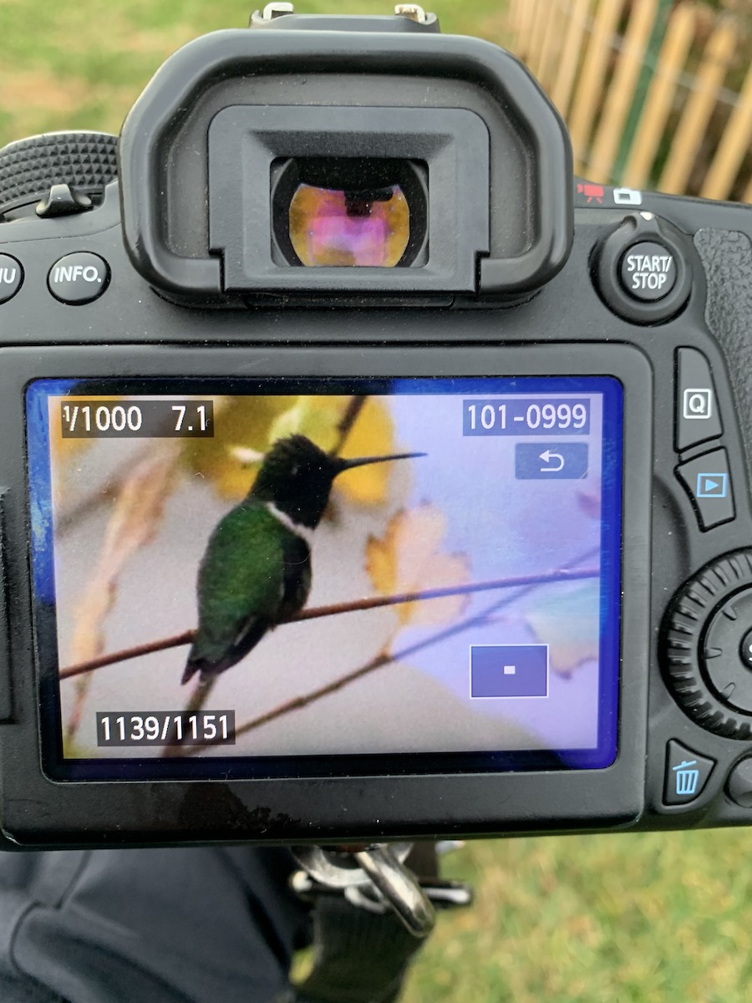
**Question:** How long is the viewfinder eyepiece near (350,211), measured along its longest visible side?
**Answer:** The longest measurement of the viewfinder eyepiece near (350,211) is around 0.018 m.

